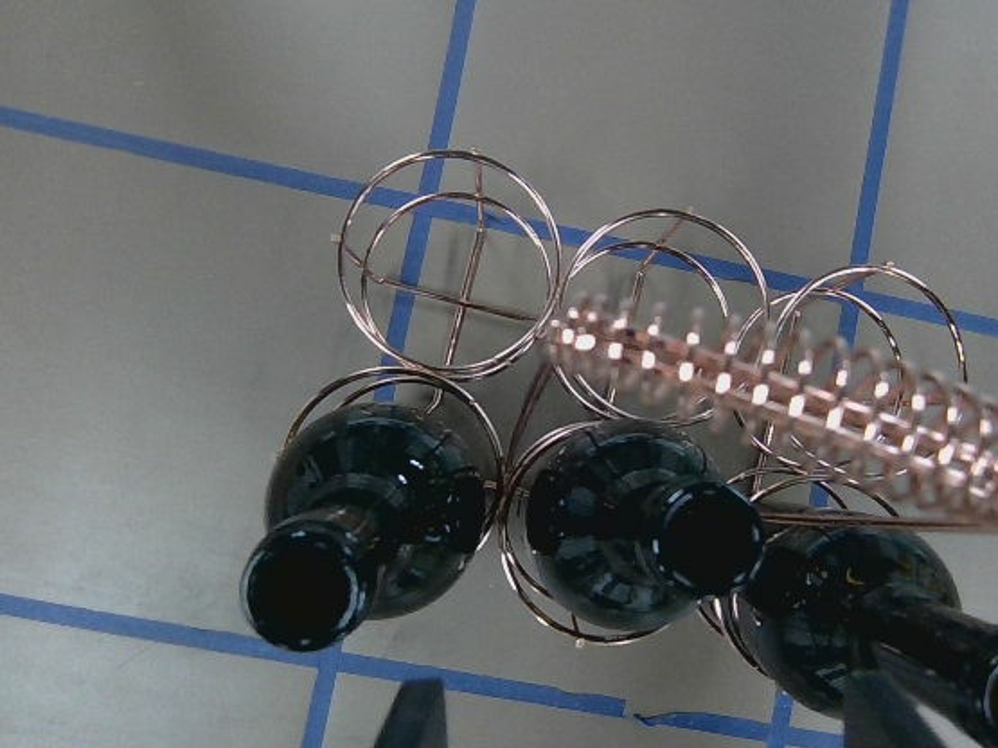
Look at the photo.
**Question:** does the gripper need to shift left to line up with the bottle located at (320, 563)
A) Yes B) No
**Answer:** A) Yes

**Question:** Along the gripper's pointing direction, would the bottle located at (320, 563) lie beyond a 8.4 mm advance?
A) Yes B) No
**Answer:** A) Yes

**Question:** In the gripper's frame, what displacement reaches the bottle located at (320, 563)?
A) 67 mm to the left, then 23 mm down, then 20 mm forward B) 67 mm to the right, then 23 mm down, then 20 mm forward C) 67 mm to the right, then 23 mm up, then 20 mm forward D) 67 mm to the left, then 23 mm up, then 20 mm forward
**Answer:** D) 67 mm to the left, then 23 mm up, then 20 mm forward

